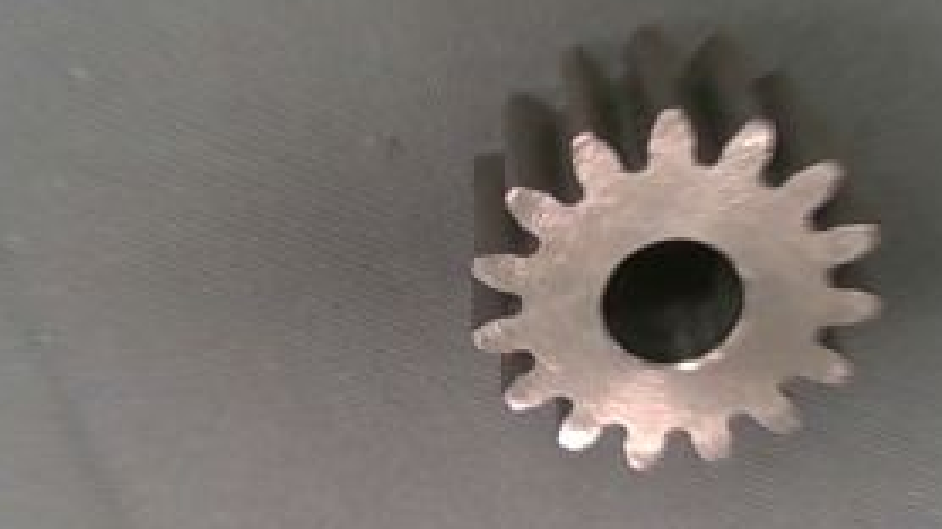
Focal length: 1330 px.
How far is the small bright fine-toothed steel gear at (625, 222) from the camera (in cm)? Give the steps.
Physical size ≈ 4.8 cm
Edges: (534, 100), (782, 431)
Apparent size = √((782 - 534)² + (431 - 100)²) = 414 px
Distance = focal length · physical size / apparent size = 1330 · 4.8 / 414 = 15.4 cm
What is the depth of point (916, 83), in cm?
15.7
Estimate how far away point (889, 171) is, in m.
0.163
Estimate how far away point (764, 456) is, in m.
0.187
